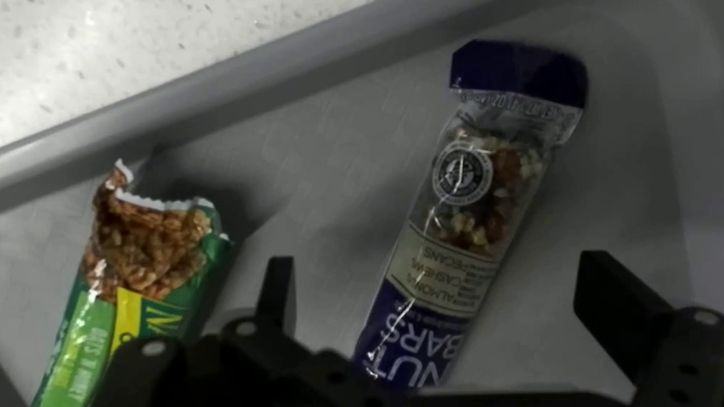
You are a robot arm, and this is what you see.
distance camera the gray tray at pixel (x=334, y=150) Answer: About 0.181 metres from the camera.
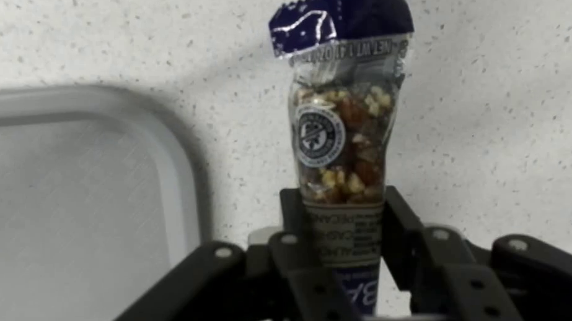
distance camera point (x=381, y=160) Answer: About 0.147 metres from the camera.
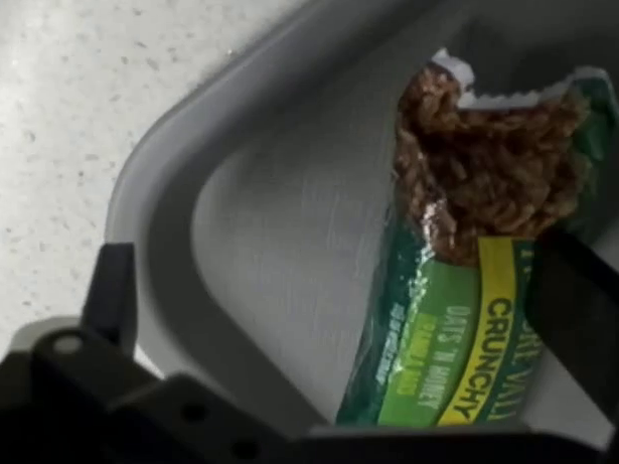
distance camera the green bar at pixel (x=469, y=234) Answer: About 0.163 metres from the camera.
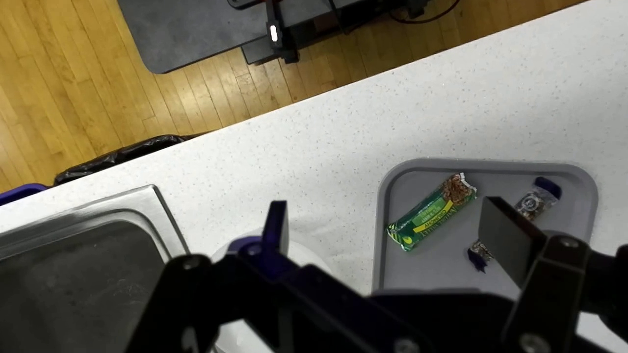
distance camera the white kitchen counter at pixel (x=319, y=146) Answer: About 0.517 metres from the camera.
